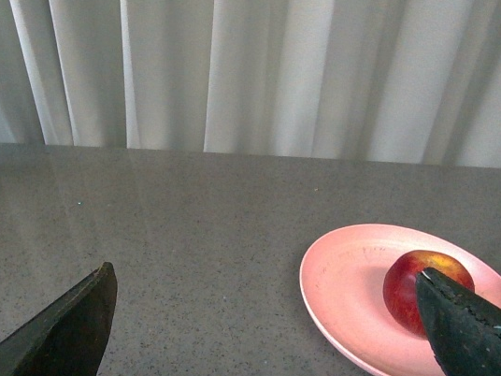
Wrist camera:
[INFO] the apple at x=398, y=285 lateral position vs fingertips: 0.157m to the right
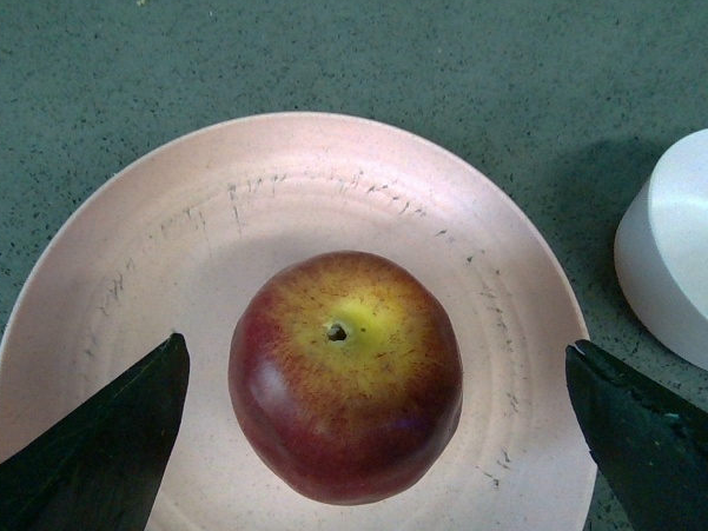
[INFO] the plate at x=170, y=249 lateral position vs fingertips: 0.083m to the left
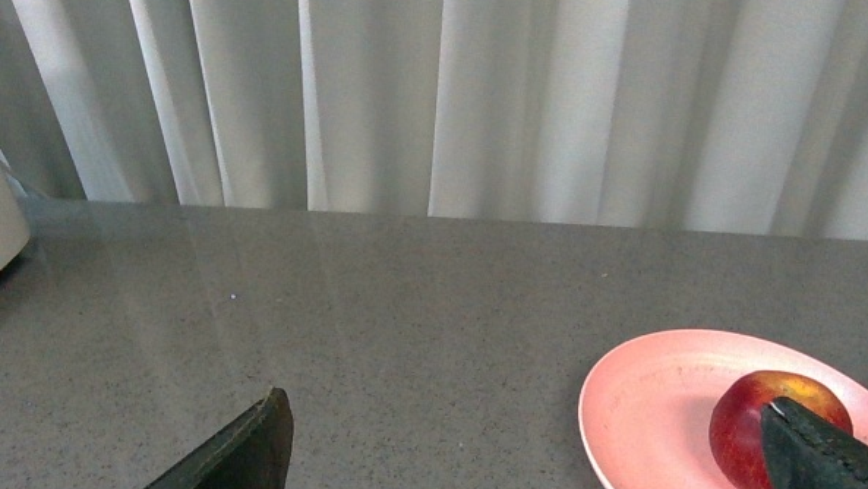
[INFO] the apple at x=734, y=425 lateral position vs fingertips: 0.157m to the right
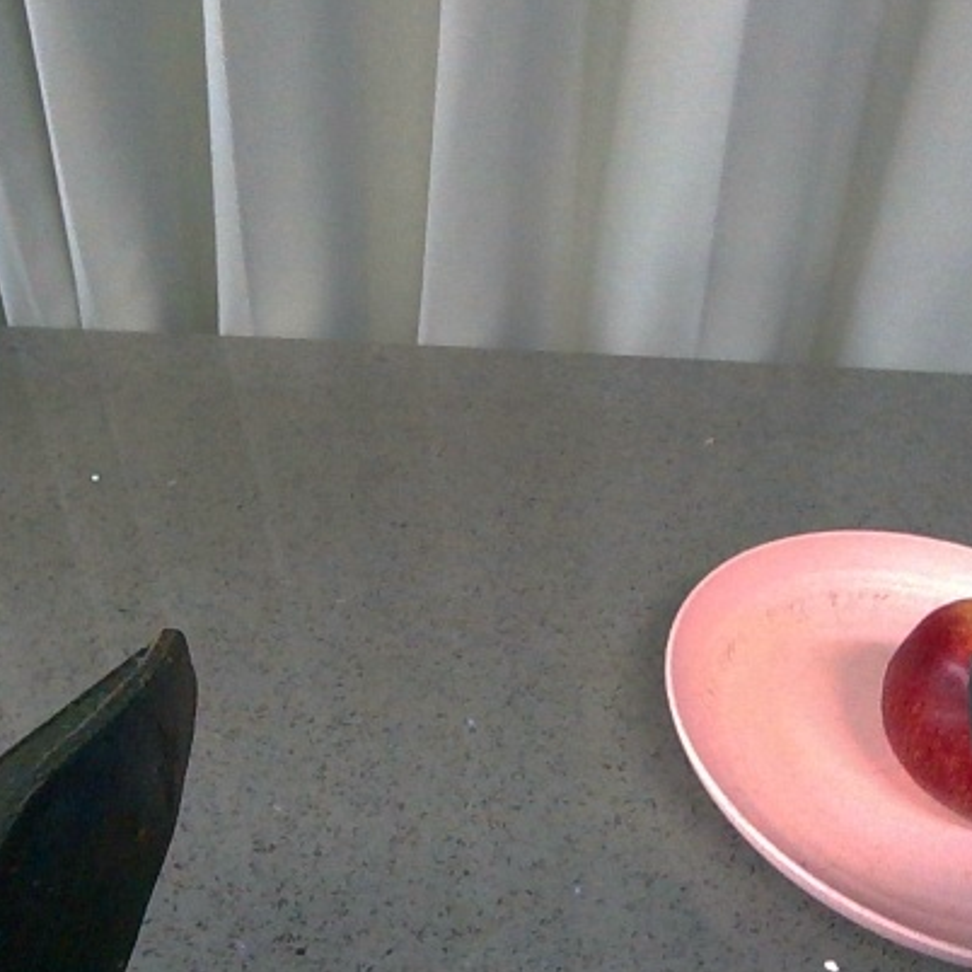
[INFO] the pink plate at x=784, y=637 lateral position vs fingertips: 0.134m to the right
